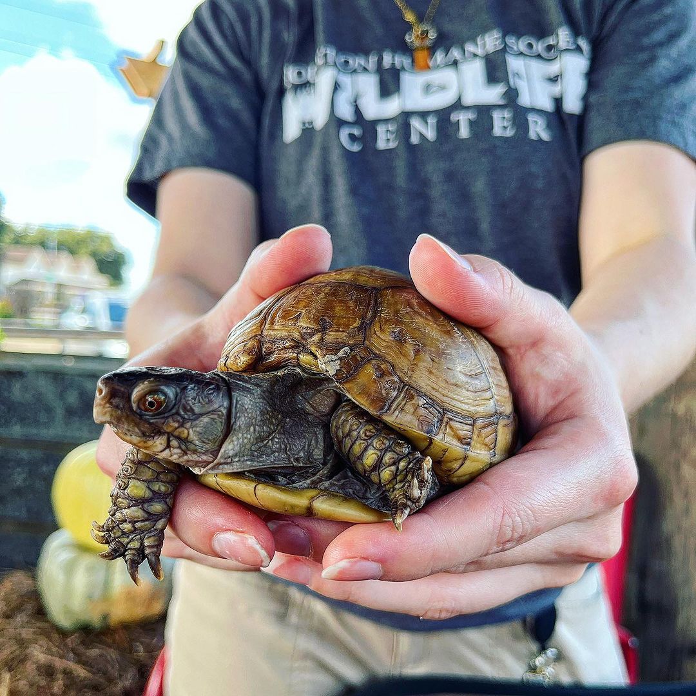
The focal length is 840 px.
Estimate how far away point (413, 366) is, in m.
0.32
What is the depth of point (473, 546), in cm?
29.1
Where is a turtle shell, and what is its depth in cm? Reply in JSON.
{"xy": [387, 362], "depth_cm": 31.9}
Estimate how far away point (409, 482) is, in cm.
30.0
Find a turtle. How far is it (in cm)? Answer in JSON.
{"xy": [311, 412], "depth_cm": 35.0}
